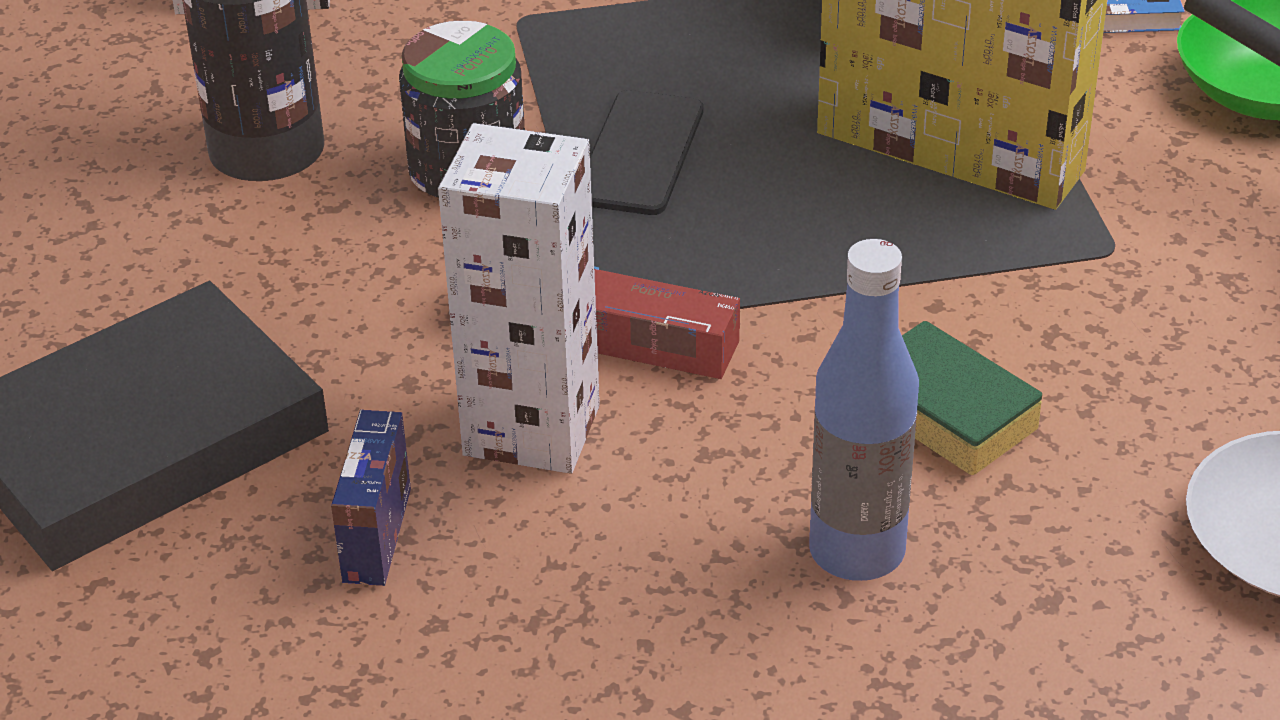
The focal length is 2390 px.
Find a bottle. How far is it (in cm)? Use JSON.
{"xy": [864, 426], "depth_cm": 137.8}
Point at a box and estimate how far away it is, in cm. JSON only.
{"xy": [145, 421], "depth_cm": 152.5}
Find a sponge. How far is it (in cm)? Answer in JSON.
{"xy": [967, 400], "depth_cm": 153.6}
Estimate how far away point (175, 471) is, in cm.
150.1
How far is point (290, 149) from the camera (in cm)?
177.1
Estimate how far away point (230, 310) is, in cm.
160.7
